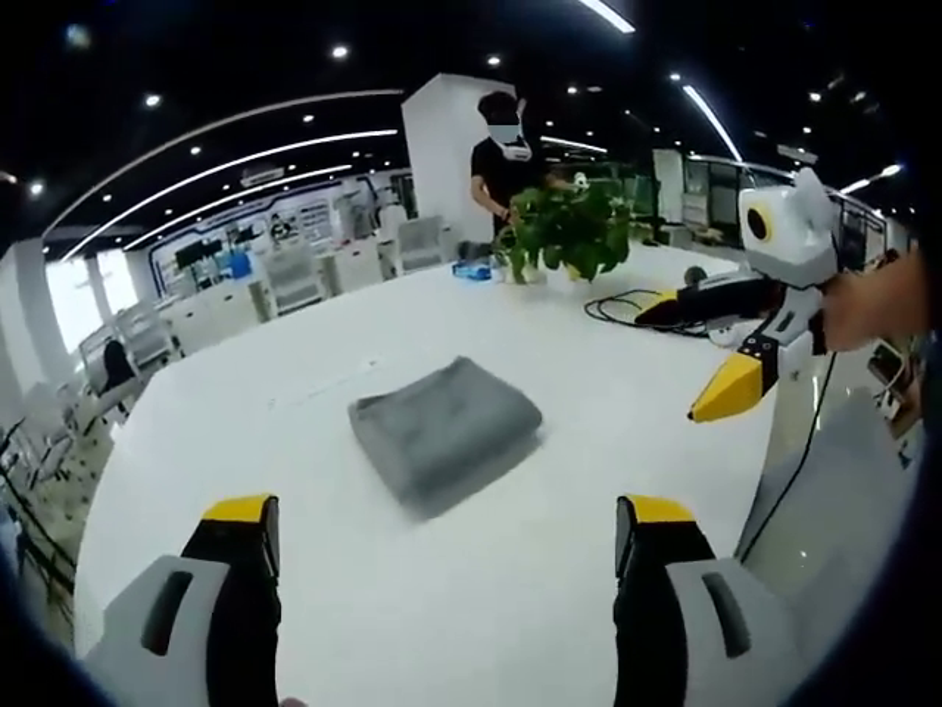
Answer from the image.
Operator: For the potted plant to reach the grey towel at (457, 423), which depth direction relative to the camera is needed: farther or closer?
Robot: closer
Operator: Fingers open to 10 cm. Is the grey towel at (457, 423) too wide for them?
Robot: yes
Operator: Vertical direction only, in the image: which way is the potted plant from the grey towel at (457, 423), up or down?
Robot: up
